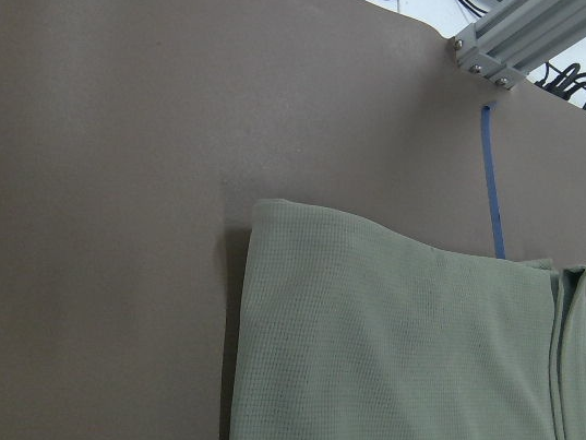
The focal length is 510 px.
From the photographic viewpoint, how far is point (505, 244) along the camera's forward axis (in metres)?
0.398

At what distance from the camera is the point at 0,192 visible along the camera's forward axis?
22.8 centimetres

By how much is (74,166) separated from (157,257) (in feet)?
0.200

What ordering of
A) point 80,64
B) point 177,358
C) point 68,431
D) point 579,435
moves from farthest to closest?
point 579,435 > point 80,64 > point 177,358 > point 68,431

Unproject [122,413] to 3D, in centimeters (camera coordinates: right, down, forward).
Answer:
(-7.5, 8.6, 22.5)

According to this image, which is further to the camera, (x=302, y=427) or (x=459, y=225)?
(x=459, y=225)

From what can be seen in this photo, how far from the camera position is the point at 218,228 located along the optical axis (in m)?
0.279

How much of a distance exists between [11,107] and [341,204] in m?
0.194

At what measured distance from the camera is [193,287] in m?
0.260

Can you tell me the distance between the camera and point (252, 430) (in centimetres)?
25.0

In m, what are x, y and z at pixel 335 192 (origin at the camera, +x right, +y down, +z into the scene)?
(0.028, -0.018, 0.330)

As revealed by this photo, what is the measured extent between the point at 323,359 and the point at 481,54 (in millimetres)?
289

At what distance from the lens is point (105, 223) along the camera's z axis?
9.75 inches

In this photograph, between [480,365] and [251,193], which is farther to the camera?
[480,365]

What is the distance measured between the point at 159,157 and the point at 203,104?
47 millimetres

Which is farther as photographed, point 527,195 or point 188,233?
point 527,195

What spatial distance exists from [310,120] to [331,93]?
0.107ft

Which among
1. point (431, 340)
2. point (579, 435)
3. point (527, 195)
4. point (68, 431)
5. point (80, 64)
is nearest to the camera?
point (68, 431)

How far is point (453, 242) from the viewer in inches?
14.54

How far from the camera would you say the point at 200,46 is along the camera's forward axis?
0.312 m

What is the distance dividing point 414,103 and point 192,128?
7.50 inches

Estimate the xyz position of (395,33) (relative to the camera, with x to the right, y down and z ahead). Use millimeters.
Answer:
(84, -153, 415)

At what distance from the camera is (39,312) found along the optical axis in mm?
221
